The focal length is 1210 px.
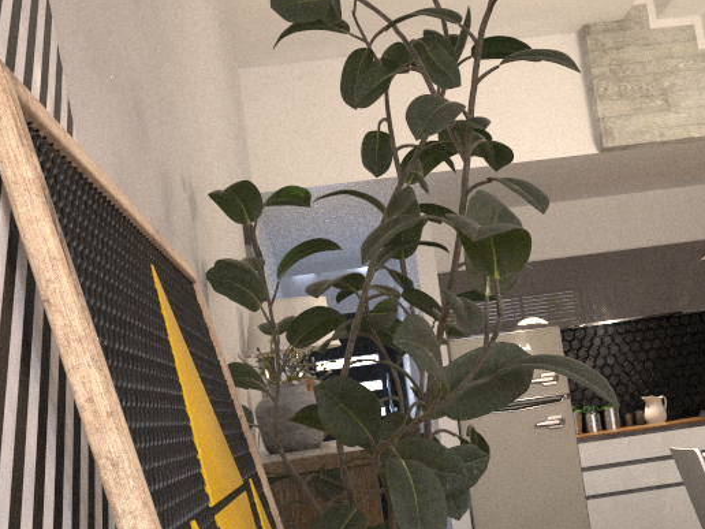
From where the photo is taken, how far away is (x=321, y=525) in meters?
2.30

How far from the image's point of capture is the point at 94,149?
1.91 meters

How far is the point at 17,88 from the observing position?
1.08 metres

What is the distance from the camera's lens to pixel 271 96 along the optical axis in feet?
25.5

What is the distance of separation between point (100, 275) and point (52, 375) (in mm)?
191

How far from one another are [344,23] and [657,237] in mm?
7105

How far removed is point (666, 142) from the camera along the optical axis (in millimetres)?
7690

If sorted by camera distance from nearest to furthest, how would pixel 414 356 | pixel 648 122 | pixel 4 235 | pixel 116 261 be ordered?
pixel 4 235 < pixel 116 261 < pixel 414 356 < pixel 648 122

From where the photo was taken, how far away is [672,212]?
9.66 meters

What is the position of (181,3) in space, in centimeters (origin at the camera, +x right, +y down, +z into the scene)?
(-55, -83, 388)

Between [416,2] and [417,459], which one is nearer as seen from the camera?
[417,459]

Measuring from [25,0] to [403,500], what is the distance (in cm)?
109

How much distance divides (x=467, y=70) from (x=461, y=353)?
2.13 metres

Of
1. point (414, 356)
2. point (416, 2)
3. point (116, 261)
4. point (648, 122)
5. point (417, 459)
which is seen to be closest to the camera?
point (116, 261)

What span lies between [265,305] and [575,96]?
3.72m

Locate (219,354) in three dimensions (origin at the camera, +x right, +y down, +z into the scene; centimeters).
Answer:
(-27, 18, 247)

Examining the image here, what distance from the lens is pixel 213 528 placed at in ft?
4.74

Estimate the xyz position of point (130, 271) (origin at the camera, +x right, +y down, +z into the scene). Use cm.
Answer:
(-27, 1, 151)

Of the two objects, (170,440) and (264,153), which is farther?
(264,153)

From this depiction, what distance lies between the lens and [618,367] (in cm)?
948

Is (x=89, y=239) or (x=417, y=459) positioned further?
(x=417, y=459)

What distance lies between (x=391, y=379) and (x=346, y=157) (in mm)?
4956

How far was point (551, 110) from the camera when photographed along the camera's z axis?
781 centimetres
